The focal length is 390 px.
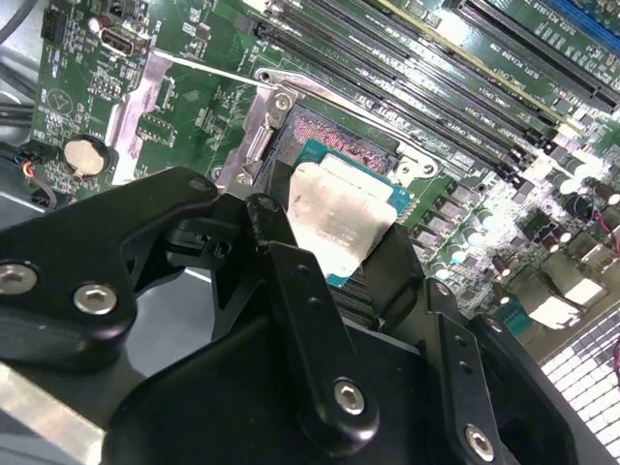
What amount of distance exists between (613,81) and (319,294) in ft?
0.606

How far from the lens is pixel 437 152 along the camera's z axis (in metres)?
0.196

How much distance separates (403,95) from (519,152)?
0.210ft

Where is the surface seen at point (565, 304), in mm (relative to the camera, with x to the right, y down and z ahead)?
(141, 41, 208)

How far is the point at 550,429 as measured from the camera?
8.8 centimetres

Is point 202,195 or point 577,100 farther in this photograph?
point 577,100

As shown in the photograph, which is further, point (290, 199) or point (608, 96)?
point (608, 96)

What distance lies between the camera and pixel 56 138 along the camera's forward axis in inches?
7.79

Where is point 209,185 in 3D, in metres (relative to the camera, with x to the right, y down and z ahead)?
(-0.029, -0.013, 0.111)

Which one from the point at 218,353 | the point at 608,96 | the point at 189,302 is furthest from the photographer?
the point at 189,302

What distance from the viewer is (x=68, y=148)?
19.4 cm

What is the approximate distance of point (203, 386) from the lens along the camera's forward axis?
63mm

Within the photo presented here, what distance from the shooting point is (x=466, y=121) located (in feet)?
0.608

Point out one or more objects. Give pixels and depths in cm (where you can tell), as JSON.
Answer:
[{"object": "cpu", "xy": [341, 218], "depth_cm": 15.3}, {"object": "socket", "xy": [334, 144]}]

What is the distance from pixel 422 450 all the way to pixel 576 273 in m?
0.185

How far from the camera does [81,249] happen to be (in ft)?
0.230

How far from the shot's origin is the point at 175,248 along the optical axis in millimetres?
104

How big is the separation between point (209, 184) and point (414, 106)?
11.6cm
